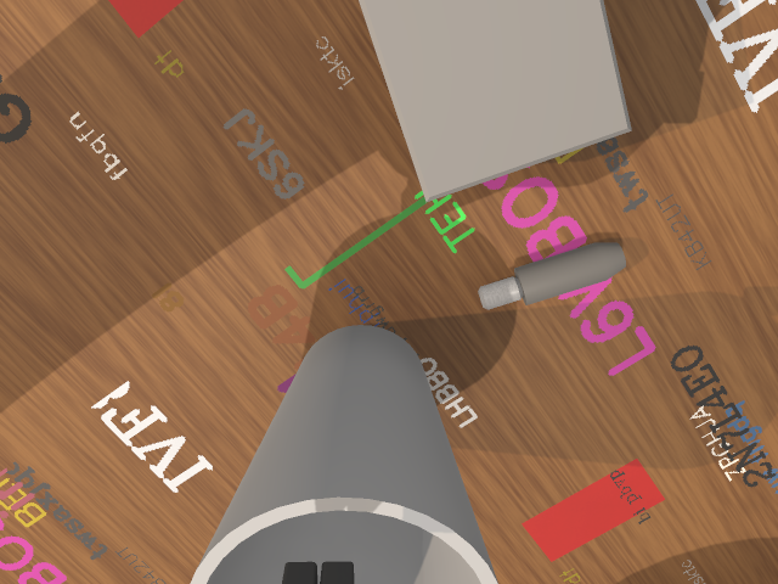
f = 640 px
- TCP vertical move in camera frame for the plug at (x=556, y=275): up
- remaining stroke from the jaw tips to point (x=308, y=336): 126 millimeters
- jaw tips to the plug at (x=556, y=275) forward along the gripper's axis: 114 millimeters
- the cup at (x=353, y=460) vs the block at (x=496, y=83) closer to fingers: the cup
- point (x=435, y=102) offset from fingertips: 24 millimeters right, 69 millimeters up, 77 millimeters forward
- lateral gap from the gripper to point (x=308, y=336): 16 millimeters left
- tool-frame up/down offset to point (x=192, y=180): 40 millimeters up
